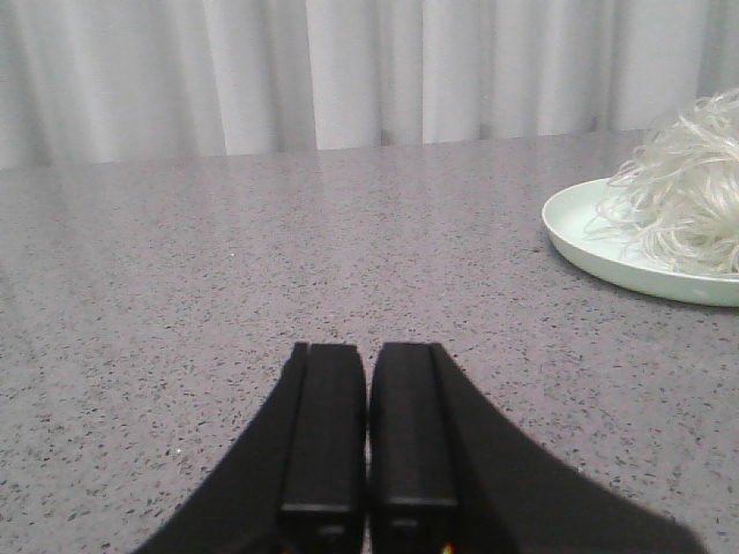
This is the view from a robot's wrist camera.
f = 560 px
Question: Along the viewing direction, how far away is the plate @ (577, 231)? No need to be exact.
Answer: 40 cm.

Question: What is the true 3D distance from pixel (255, 299) to the plate @ (577, 231)? No need to be exact.
Answer: I get 23 cm.

Question: What's the depth to pixel (255, 299)? No need to be exact.
Answer: I'd say 34 cm.

